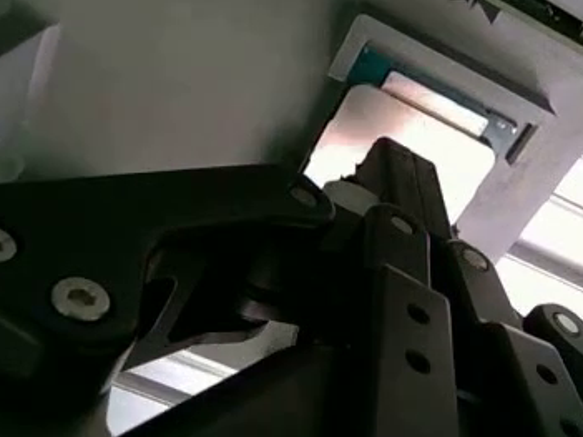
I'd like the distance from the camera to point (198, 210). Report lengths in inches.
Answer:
4.0in
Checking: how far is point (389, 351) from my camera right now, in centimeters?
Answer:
8.4cm
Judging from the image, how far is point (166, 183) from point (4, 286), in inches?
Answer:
1.4in
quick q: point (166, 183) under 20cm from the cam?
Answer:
yes
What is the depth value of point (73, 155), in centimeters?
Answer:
19.8cm
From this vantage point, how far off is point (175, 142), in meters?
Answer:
0.192m
